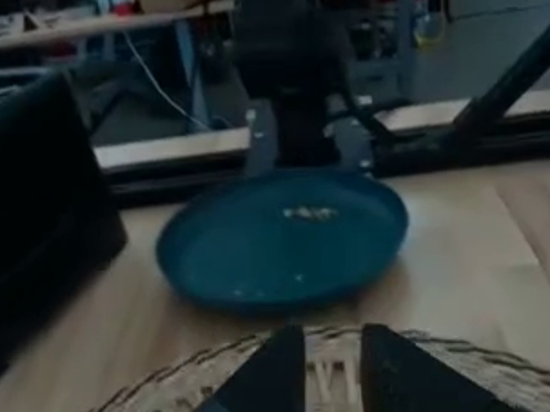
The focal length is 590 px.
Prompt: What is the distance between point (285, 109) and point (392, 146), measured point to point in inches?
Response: about 4.5 inches

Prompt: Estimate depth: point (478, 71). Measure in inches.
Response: about 124.5 inches

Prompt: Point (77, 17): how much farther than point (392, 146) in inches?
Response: about 87.0 inches

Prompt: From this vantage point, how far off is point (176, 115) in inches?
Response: about 132.5 inches

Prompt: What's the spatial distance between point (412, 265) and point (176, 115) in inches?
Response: about 119.9 inches

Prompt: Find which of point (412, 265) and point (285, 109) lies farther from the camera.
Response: point (285, 109)

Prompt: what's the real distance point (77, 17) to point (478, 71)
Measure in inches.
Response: about 80.0 inches

